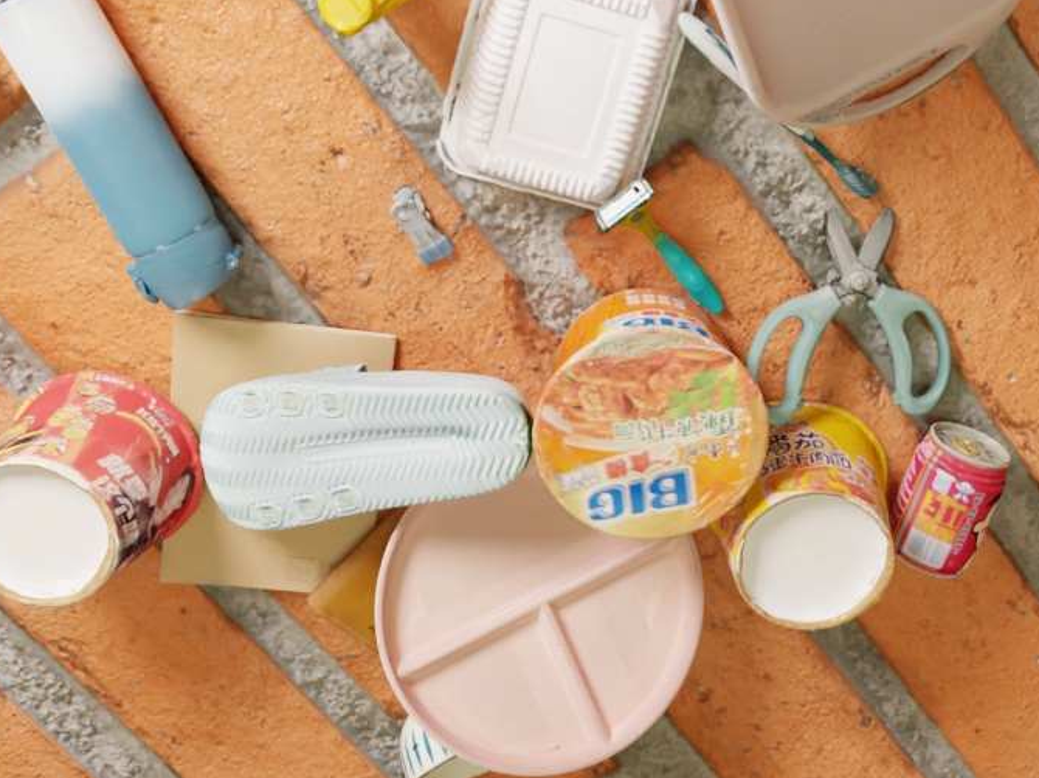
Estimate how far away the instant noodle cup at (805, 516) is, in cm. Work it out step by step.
Endpoints: (806, 403), (806, 630)
True size: about 15.8 cm
Size in pixels = 630 - 403 = 227 px
Focal length: about 1420 px
Distance from the camera = focal length * true size / size in pixels = 1420 * 15.8 / 227 = 98.8 cm
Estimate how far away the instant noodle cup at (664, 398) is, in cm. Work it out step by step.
Endpoints: (650, 289), (650, 539)
True size: about 16.6 cm
Size in pixels = 539 - 289 = 250 px
Distance from the camera = focal length * true size / size in pixels = 1420 * 16.6 / 250 = 94.3 cm
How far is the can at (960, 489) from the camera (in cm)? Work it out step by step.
Endpoints: (977, 429), (915, 566)
True size: about 10.7 cm
Size in pixels = sqrt((977 - 915)^2 + (566 - 429)^2) = 150 px
Distance from the camera = focal length * true size / size in pixels = 1420 * 10.7 / 150 = 101.3 cm
